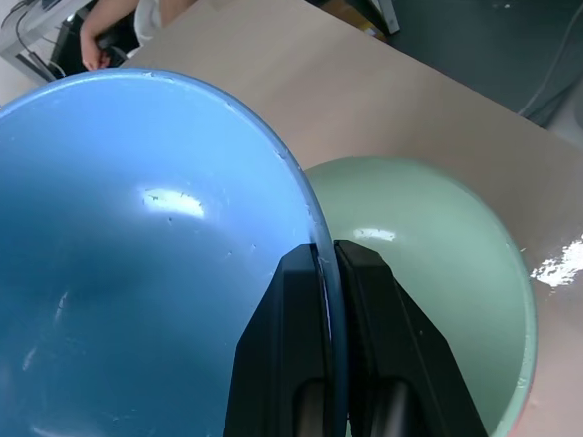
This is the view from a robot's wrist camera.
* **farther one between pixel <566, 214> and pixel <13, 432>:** pixel <566, 214>
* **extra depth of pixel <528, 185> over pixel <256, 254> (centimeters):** 8.9
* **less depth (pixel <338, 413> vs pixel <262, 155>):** pixel <338, 413>
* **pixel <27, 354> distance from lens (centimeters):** 13.5
